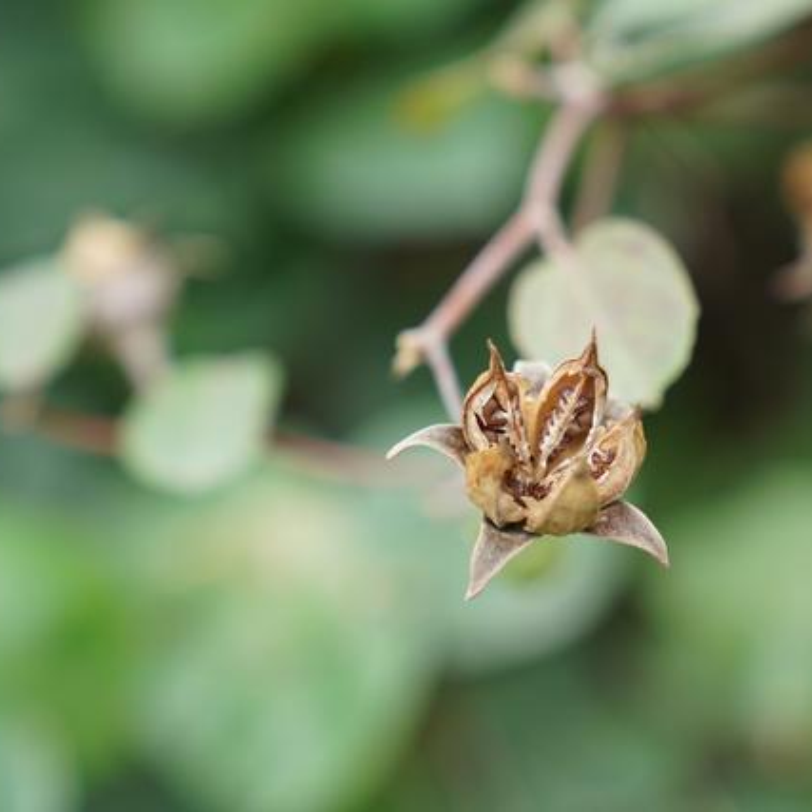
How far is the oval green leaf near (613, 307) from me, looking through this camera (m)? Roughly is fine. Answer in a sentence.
The oval green leaf near (613, 307) is at a depth of 0.20 m.
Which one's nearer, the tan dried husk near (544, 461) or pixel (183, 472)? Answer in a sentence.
Of the tan dried husk near (544, 461) and pixel (183, 472), the lower depth value goes to the tan dried husk near (544, 461).
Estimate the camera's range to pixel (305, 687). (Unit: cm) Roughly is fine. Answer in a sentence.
From the viewpoint of this photo, pixel (305, 687) is 30 cm away.
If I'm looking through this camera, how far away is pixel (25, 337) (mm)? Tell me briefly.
The z-distance from the camera to pixel (25, 337) is 234 mm.
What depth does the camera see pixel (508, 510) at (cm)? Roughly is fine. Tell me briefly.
The distance from the camera to pixel (508, 510) is 17 cm.
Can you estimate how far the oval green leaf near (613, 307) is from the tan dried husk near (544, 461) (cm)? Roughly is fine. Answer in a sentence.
A straight line from the tan dried husk near (544, 461) to the oval green leaf near (613, 307) would be 3 cm long.
